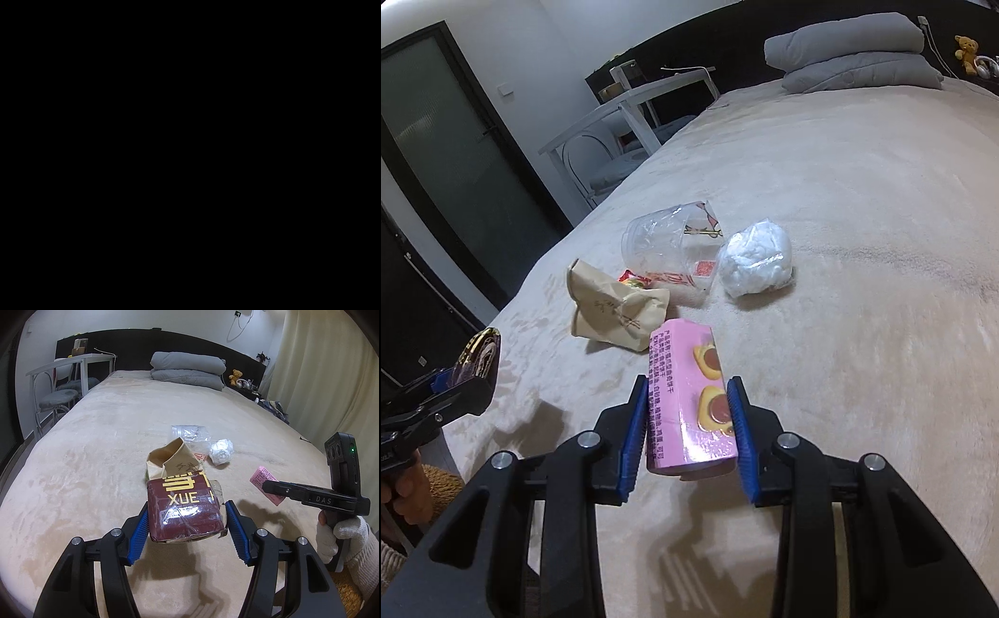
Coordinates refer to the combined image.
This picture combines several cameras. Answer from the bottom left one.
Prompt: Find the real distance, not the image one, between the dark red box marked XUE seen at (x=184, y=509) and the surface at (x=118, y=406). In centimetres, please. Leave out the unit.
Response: 49.6

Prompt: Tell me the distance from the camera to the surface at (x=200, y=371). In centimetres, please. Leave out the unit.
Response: 110.9

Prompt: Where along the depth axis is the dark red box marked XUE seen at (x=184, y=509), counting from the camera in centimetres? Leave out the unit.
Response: 9.5

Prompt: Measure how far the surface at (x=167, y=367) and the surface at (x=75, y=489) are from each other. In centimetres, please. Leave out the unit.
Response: 123.9

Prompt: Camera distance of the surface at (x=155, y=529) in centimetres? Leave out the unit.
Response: 8.6

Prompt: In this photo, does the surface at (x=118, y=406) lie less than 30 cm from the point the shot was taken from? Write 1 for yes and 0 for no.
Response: 0

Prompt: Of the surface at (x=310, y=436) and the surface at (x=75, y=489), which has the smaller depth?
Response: surface at (x=75, y=489)

